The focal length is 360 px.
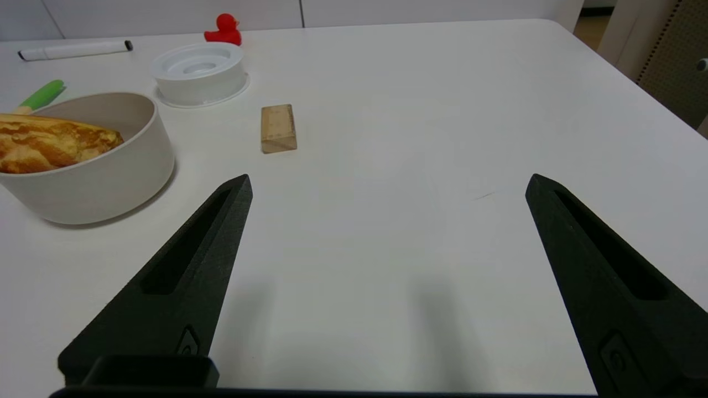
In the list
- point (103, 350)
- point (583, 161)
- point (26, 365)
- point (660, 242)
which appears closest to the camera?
point (103, 350)

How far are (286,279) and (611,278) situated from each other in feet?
0.670

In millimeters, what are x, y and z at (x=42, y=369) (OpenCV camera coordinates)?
(-188, 99, 214)

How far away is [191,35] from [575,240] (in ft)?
2.356

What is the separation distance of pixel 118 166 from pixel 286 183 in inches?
5.23

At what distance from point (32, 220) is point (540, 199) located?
1.268 ft

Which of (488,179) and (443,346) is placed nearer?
(443,346)

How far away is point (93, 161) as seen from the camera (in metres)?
0.257

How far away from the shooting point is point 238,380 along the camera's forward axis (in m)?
0.207

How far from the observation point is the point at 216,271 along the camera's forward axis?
0.330ft

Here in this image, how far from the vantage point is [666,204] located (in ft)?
0.972

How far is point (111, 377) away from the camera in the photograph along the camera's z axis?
6.3 centimetres

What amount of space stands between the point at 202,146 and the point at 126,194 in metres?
0.102

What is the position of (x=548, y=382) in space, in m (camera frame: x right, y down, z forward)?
(0.107, 0.100, 0.200)

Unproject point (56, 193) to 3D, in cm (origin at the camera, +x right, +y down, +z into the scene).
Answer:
(-22.3, -0.8, 26.5)

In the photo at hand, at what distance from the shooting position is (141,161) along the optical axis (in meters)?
0.295

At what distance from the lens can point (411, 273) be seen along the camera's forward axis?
254 millimetres

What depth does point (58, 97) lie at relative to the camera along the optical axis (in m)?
0.474

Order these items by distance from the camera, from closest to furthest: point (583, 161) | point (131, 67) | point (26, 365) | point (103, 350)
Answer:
1. point (103, 350)
2. point (26, 365)
3. point (583, 161)
4. point (131, 67)

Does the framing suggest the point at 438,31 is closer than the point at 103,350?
No

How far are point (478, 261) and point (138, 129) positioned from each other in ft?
1.108

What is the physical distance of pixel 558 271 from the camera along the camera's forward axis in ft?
0.360

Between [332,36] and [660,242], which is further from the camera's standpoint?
[332,36]
